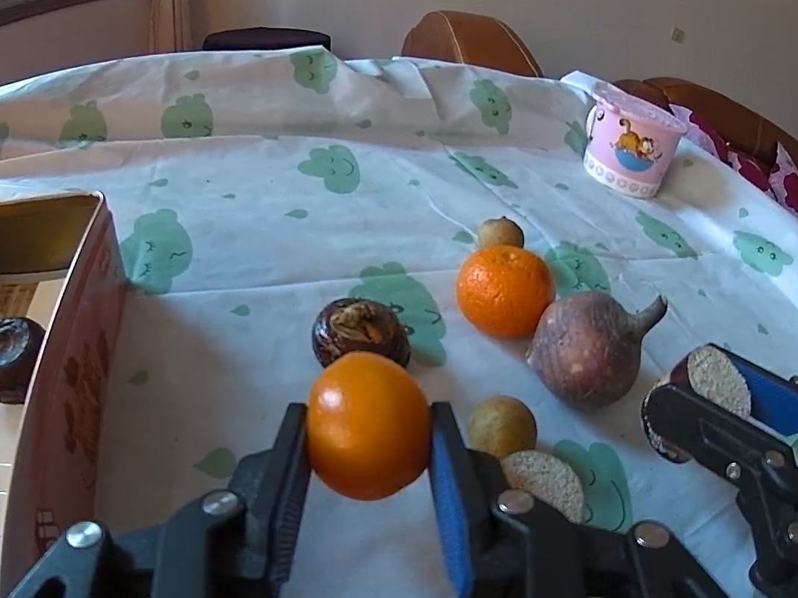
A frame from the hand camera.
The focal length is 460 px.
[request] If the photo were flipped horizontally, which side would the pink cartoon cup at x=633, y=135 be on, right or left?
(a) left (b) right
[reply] (a)
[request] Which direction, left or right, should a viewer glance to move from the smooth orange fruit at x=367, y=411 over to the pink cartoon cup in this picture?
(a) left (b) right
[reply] (b)
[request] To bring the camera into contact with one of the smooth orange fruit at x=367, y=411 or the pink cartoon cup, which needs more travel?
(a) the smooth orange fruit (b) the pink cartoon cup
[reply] (b)
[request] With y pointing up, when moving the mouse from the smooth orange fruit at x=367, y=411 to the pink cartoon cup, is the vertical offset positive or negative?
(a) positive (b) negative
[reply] (a)
